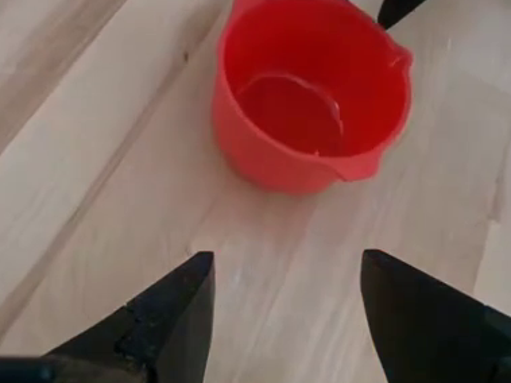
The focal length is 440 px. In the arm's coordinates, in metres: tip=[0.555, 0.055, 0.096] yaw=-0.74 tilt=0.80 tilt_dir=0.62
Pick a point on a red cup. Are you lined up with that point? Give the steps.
Red cup: at (313, 77)
Where the gripper would land, going straight down: (224, 319)
Offset right in the image ≈ 0.042 m
Offset up in the image ≈ 0.124 m
Image right, in the arm's axes = (cos(yaw), sin(yaw)) = (cos(-0.74), sin(-0.74)) = (0.738, -0.674)
Image up, in the arm's axes = (-sin(yaw), cos(yaw)) = (0.674, 0.738)
Move = offset right × image right + offset up × image up = 0.042 × (0.738, -0.674) + 0.124 × (0.674, 0.738) = (0.115, 0.063) m
Goal = tip + move = (0.555, 0.055) + (0.115, 0.063) = (0.670, 0.118) m
Length of the move = √(0.115² + 0.063²) = 0.131 m
Lined up (within 0.02 m)? 0.131 ≥ 0.02, so no
